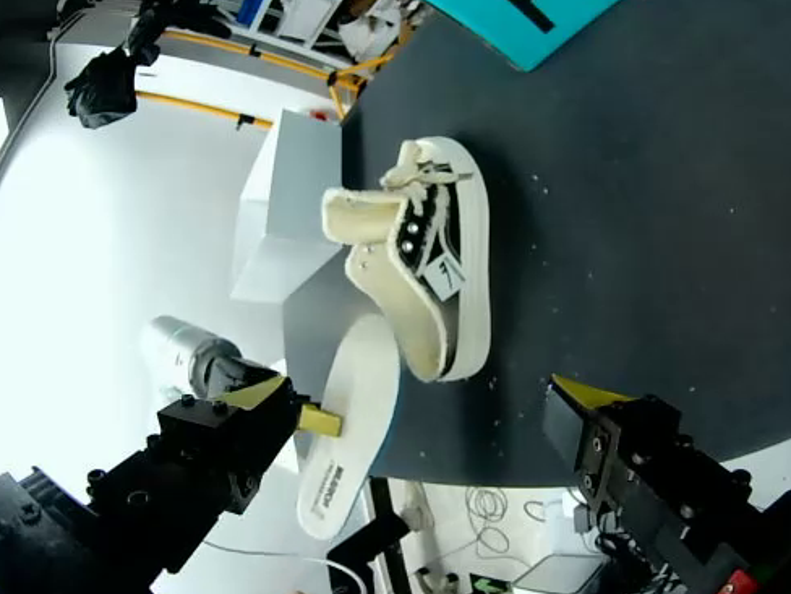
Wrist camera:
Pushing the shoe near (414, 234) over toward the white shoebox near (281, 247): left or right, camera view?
left
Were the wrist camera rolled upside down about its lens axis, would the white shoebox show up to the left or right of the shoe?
right
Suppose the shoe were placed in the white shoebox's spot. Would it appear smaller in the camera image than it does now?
yes
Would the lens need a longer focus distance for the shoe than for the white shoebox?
no
